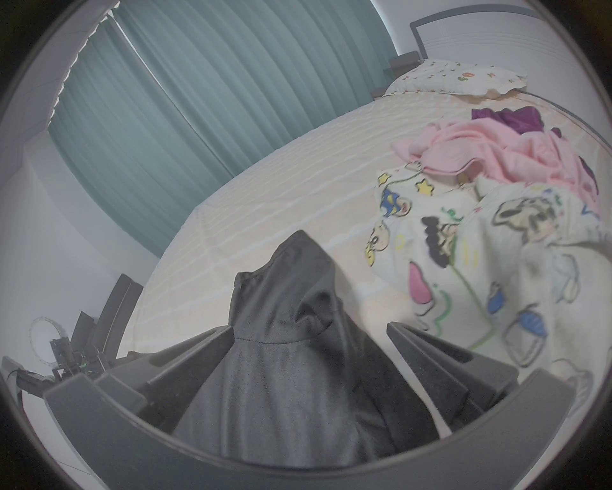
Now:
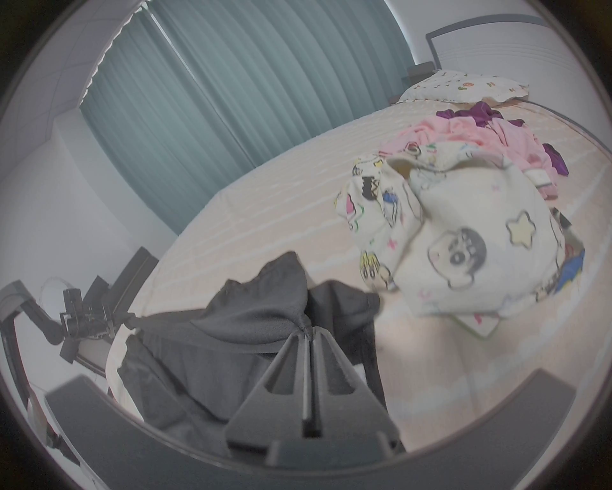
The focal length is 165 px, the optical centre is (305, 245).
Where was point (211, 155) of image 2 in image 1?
[185, 168]
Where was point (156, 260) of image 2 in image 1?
[140, 287]
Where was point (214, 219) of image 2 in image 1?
[190, 249]
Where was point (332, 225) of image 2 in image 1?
[369, 295]
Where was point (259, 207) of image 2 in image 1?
[242, 241]
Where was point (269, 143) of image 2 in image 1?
[247, 150]
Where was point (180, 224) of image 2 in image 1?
[160, 245]
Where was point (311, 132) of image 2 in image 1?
[292, 134]
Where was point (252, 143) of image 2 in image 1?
[229, 151]
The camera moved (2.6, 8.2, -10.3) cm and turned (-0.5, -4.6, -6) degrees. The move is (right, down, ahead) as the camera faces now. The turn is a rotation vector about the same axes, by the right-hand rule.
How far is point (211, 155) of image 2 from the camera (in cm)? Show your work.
Same point in image 1: (185, 168)
Lens distortion: too large to triangulate
Estimated depth ≈ 136.4 cm
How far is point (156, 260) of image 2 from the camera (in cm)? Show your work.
Same point in image 1: (140, 287)
Lens distortion: too large to triangulate
Estimated depth ≈ 166.6 cm
